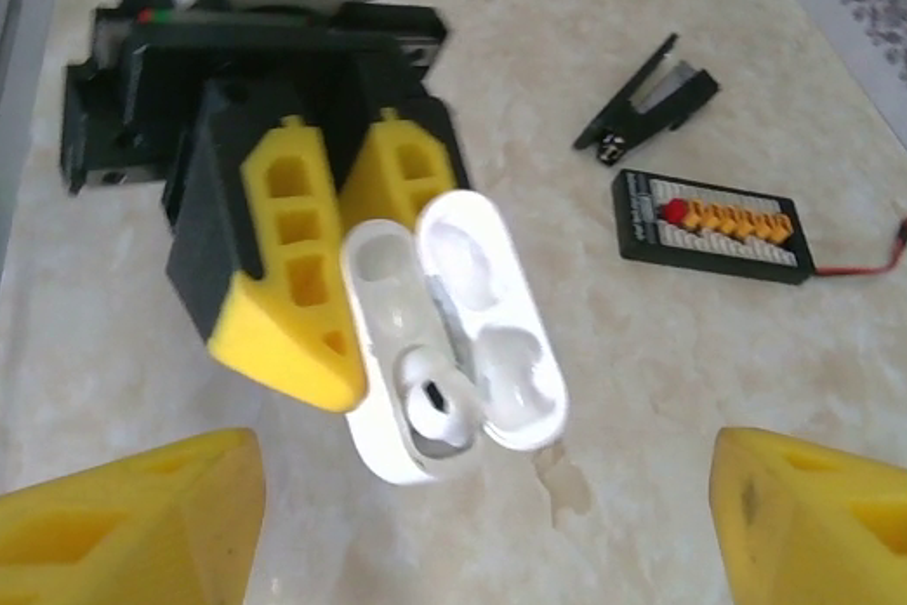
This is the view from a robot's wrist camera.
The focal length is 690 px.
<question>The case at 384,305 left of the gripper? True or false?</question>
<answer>true</answer>
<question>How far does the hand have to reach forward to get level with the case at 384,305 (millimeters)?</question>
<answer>60 millimeters.</answer>
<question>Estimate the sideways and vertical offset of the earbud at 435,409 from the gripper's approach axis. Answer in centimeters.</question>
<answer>Go 1.1 centimeters left and 2.6 centimeters down.</answer>
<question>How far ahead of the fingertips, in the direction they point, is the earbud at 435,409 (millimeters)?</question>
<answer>About 40 millimeters along the axis.</answer>
